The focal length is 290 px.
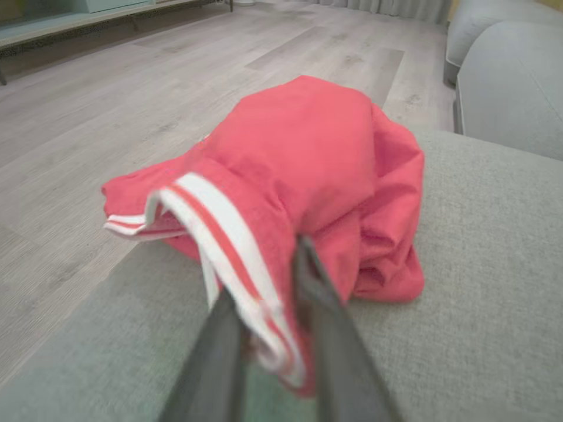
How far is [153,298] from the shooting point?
15.2cm

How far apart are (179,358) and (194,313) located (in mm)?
23

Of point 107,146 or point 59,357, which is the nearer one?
point 59,357

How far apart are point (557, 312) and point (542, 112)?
0.54 metres

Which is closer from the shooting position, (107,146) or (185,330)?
(185,330)

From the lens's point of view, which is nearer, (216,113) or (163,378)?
(163,378)

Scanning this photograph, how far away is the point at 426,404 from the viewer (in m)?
0.11

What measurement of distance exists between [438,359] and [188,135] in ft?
3.25

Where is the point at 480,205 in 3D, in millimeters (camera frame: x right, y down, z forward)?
(141, -4, 201)

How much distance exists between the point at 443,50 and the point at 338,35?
76.5cm

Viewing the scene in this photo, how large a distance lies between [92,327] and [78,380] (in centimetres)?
2.7

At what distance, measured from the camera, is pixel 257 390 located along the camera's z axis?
0.11 m

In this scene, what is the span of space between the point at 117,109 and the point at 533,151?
1.24m

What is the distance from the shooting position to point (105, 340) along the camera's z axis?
0.14 meters

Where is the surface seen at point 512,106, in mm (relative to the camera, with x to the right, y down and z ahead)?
(492, -224, 605)

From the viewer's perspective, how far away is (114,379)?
0.12 meters

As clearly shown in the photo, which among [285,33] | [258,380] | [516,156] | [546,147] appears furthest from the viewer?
[285,33]

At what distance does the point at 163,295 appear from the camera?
0.501 ft

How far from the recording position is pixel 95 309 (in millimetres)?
152

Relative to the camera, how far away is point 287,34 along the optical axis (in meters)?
2.05

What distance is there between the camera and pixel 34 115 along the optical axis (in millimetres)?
1012

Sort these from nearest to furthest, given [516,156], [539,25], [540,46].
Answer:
[516,156], [540,46], [539,25]

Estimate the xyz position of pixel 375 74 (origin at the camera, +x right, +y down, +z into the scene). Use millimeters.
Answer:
(499, -729, 1551)
